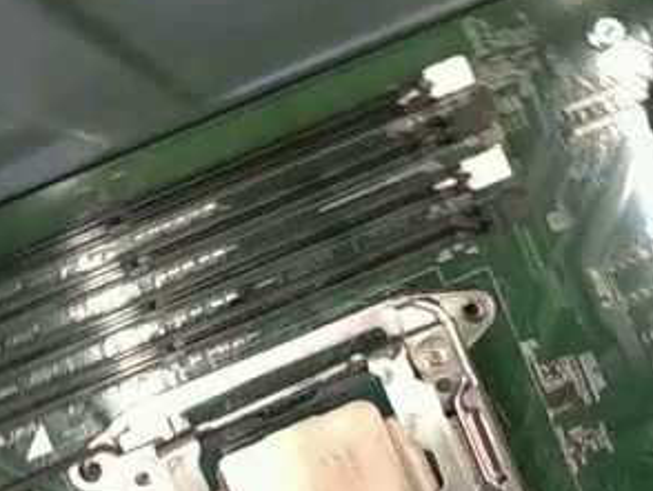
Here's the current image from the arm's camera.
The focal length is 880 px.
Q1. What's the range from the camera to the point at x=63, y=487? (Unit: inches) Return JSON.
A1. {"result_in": 8.1}

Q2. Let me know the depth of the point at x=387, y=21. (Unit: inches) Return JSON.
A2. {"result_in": 7.4}

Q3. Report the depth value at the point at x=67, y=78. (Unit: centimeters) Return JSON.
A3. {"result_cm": 13.4}

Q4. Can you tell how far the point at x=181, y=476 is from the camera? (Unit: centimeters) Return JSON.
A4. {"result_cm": 19.8}

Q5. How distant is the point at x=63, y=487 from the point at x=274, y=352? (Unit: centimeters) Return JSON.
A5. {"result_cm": 5.8}

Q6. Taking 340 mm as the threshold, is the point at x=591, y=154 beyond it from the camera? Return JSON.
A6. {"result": false}

